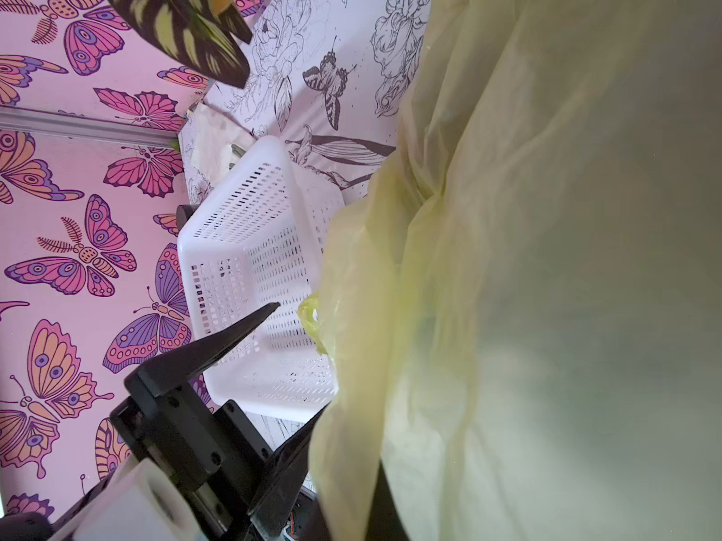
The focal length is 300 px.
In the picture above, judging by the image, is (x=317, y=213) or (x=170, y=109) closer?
(x=317, y=213)

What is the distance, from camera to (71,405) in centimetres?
60.6

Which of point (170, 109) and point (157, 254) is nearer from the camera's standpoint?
point (170, 109)

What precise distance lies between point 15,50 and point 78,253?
1.136 ft

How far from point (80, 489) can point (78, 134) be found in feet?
2.285

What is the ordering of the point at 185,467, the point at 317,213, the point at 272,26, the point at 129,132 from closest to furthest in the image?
the point at 185,467, the point at 317,213, the point at 272,26, the point at 129,132

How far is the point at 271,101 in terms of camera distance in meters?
0.445

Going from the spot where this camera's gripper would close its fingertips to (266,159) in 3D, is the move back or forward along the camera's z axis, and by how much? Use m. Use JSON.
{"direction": "forward", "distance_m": 0.211}

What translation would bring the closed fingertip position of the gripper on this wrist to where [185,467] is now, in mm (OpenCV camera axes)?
(-94, 52, 70)

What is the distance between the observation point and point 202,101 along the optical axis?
596mm

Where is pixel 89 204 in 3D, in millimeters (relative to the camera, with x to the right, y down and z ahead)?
(-604, -138, 653)

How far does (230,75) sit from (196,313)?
1.591ft

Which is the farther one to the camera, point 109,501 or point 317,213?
point 317,213

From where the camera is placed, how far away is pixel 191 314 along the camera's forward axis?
530 millimetres

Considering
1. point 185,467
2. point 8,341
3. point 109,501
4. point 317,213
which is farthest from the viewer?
point 8,341

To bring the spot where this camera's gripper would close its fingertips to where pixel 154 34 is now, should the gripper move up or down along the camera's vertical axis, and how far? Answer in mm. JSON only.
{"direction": "up", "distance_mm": 140}

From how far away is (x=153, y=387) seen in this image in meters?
0.167

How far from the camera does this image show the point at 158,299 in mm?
734

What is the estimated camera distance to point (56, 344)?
596 millimetres

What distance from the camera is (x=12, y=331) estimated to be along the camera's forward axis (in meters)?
0.555

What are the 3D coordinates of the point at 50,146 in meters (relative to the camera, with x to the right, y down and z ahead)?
(-0.655, -0.243, 0.614)

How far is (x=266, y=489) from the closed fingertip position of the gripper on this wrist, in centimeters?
11.7

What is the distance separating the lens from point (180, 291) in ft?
2.519

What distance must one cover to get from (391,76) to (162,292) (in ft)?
2.356

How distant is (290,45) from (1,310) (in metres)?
0.693

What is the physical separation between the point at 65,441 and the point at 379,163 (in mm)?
793

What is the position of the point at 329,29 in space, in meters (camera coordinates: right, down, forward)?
(-0.038, -0.264, 0.351)
